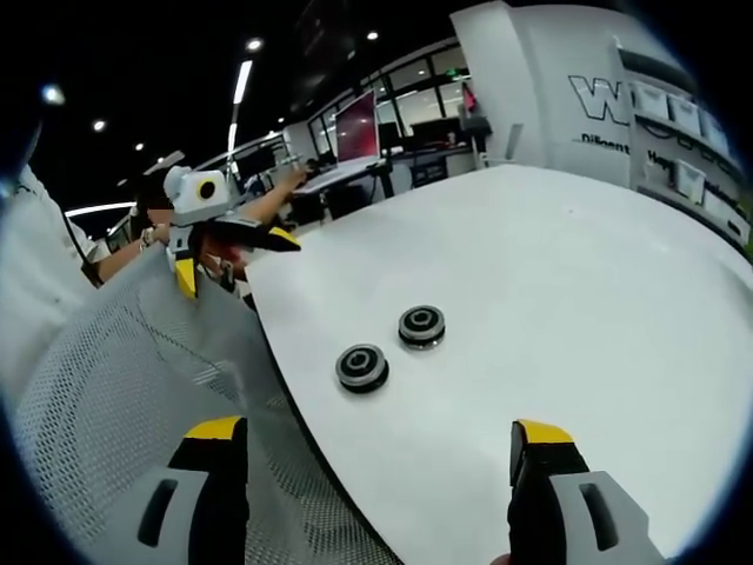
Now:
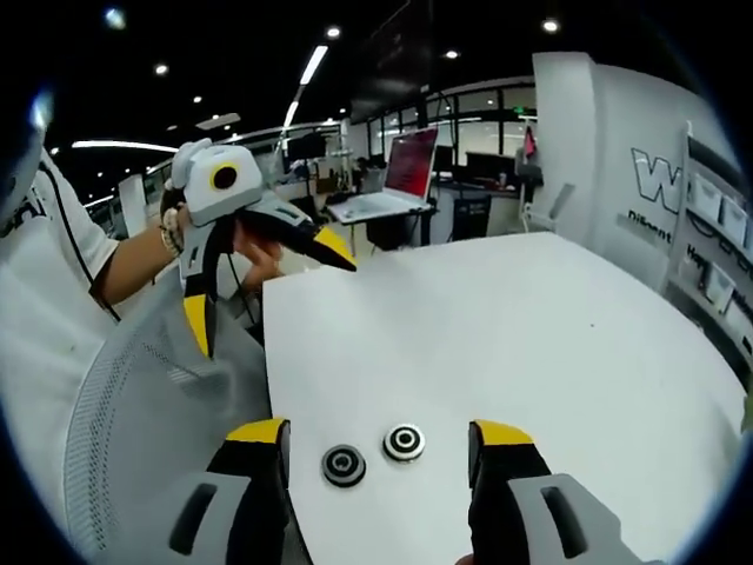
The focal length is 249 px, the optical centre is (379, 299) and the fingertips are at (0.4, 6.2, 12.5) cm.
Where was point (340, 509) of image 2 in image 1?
[364, 420]
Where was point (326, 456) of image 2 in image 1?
[340, 360]
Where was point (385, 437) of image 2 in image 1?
[399, 324]
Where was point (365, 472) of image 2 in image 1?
[387, 367]
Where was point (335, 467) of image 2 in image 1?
[352, 368]
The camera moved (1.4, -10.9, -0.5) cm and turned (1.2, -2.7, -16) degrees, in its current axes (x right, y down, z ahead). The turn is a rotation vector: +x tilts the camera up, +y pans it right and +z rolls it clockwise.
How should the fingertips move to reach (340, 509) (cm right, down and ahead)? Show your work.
Match in image 1: (364, 420)
Lens distortion: too large to triangulate
Depth ≈ 17.4 cm
Right of the camera ≈ -3.8 cm
Down from the camera ≈ 20.2 cm
From the fingertips = (right, down, depth) − fingertips = (-3.8, 20.2, 17.4) − (0.4, 6.2, 12.5) = (-4.2, 14.0, 4.9) cm
Between the fingers? no
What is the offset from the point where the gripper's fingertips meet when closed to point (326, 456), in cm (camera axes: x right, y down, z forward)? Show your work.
Match in image 1: (340, 360)
Lens distortion: too large to triangulate
Depth ≈ 21.1 cm
Right of the camera ≈ -5.4 cm
Down from the camera ≈ 15.8 cm
From the fingertips = (right, down, depth) − fingertips = (-5.4, 15.8, 21.1) − (0.4, 6.2, 12.5) = (-5.8, 9.6, 8.6) cm
Between the fingers? no
